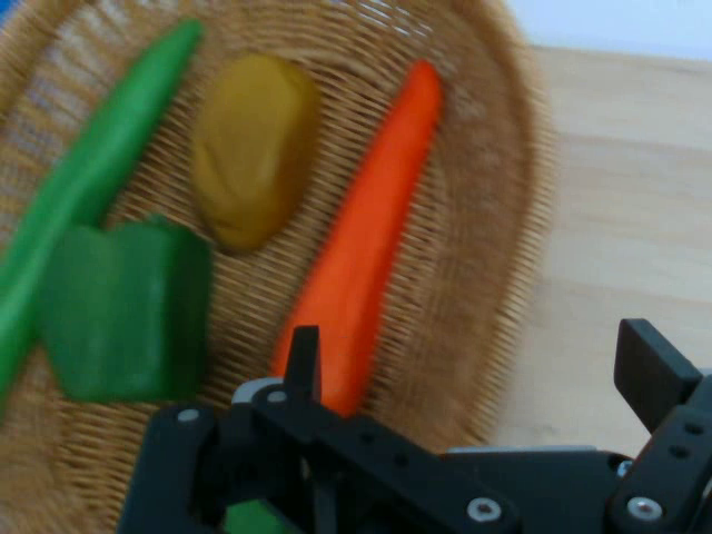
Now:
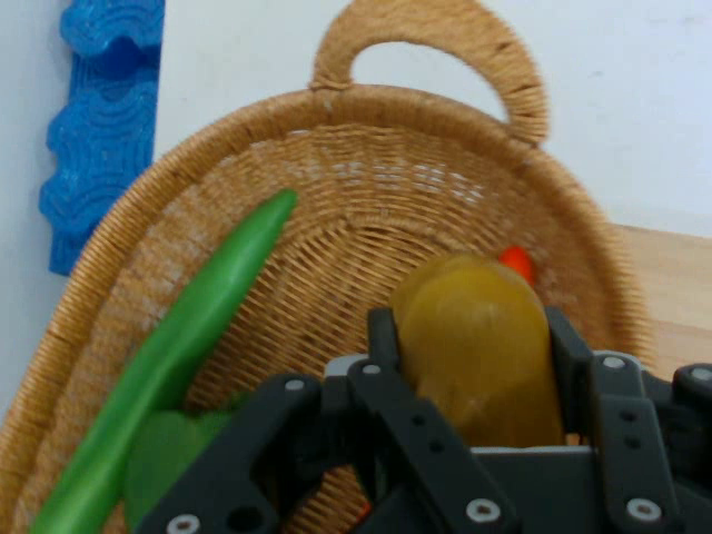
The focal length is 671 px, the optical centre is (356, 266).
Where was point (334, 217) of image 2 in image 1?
[244, 50]
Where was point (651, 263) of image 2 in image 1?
[553, 80]
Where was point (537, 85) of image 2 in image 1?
out of view
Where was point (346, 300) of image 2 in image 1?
hidden
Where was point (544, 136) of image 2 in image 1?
out of view
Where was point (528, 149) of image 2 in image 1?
out of view
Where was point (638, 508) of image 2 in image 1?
on the gripper
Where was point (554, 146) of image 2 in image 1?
out of view
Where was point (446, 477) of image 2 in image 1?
on the gripper
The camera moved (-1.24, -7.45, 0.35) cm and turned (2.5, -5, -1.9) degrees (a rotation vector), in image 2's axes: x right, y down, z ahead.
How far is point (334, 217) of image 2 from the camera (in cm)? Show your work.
Same point in image 1: (244, 50)
Lens distortion: small
Corrected for the turn = (244, 50) rotated by (-2.5, 5, 1.9) degrees = (311, 81)
Shift in y = 81 - 217 = -136 px
Pixels from centre = 81 - 266 = -185 px
Depth = (focal length * move down - pixels from centre * move ahead) / shift = (671 * (-7.45) - (-185) * 0.35) / (-136) = (-4998.95 - (-64.75)) / (-136) = -4934.2 / (-136) = 36.3 cm
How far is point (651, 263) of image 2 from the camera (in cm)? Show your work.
Same point in image 1: (553, 80)
Lens distortion: small
Corrected for the turn = (553, 80) rotated by (-2.5, 5, 1.9) degrees = (622, 114)
Shift in y = 114 - 263 = -149 px
Pixels from centre = 114 - 266 = -152 px
Depth = (focal length * move down - pixels from centre * move ahead) / shift = (671 * (-7.45) - (-152) * 0.35) / (-149) = (-4998.95 - (-53.2)) / (-149) = -4945.75 / (-149) = 33.2 cm
